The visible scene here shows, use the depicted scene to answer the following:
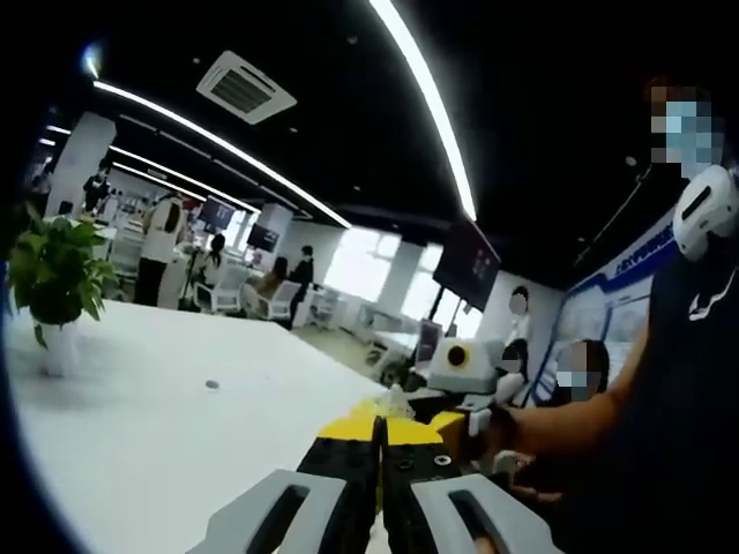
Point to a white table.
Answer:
[139, 450]

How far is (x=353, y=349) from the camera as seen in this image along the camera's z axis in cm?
400.2

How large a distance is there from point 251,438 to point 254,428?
0.04m

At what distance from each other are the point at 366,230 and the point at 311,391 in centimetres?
501.7

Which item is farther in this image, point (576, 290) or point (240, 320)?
point (576, 290)

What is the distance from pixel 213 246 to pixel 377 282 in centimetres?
331.4

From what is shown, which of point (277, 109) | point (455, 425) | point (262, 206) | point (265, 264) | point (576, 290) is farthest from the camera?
point (262, 206)

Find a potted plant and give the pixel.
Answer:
(52, 289)

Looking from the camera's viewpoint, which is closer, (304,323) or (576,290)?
(576,290)

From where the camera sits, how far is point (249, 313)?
289.1 centimetres

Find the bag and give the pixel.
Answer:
[397,401]

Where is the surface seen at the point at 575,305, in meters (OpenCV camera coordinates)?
(2.695, 0.080, 2.620)

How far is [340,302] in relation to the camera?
4710 millimetres

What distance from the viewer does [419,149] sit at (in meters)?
2.39

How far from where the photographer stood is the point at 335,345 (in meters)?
3.80

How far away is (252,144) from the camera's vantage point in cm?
295.6

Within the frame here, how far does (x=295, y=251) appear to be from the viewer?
592.1cm

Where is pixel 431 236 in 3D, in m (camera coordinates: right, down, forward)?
(0.971, -1.248, 4.638)

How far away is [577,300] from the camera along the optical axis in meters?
2.58

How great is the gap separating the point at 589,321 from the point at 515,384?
4.820 feet
